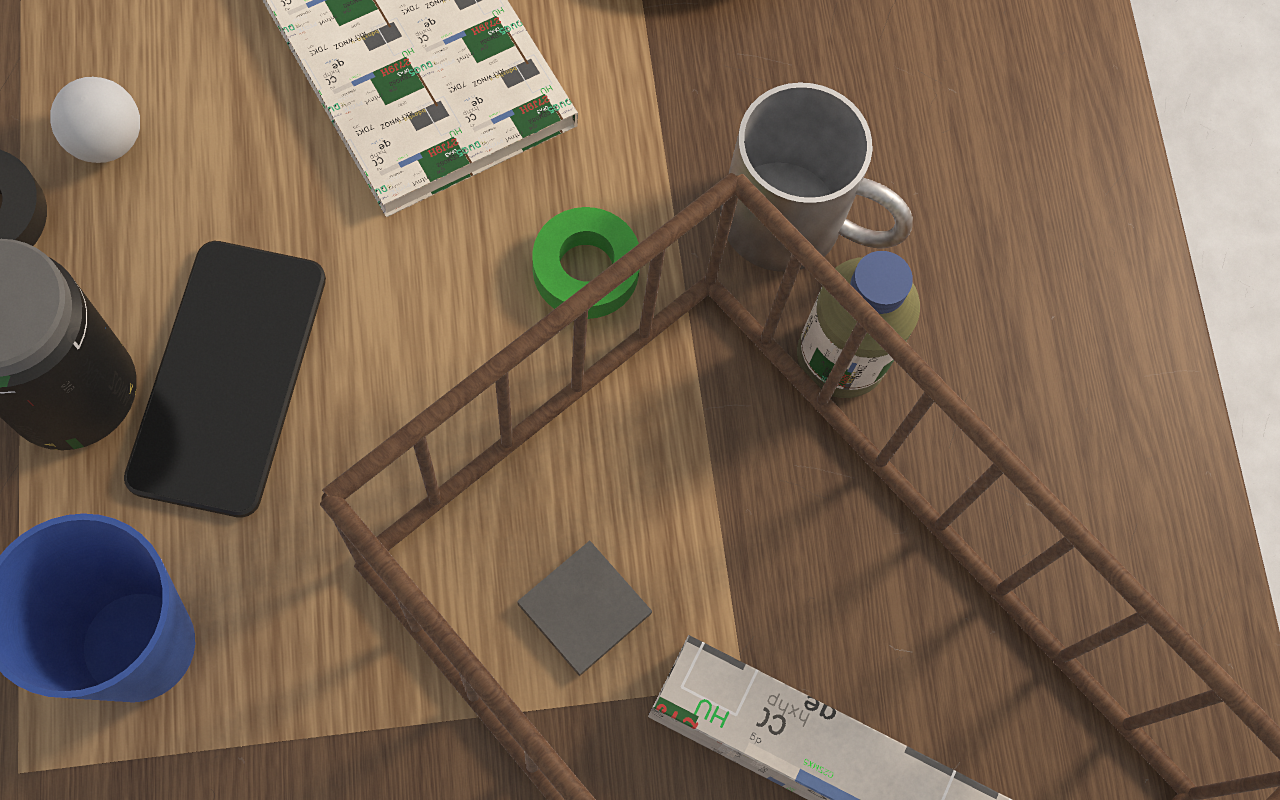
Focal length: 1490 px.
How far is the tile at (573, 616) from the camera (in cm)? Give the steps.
Real size: about 5.2 cm
Edge pixels: (548, 638), (621, 576)
Size in the image = sqrt((621 - 548)^2 + (638 - 576)^2) = 96 px
Depth = focal length * real size / size in the image = 1490 * 5.2 / 96 = 80.7 cm
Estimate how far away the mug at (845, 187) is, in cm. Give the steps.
Real size: about 11.6 cm
Edge pixels: (751, 104), (905, 239)
Size in the image = sqrt((905 - 751)^2 + (239 - 104)^2) = 205 px
Depth = focal length * real size / size in the image = 1490 * 11.6 / 205 = 84.3 cm
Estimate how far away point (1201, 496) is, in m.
0.860
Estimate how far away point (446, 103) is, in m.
0.893
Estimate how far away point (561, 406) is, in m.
0.843
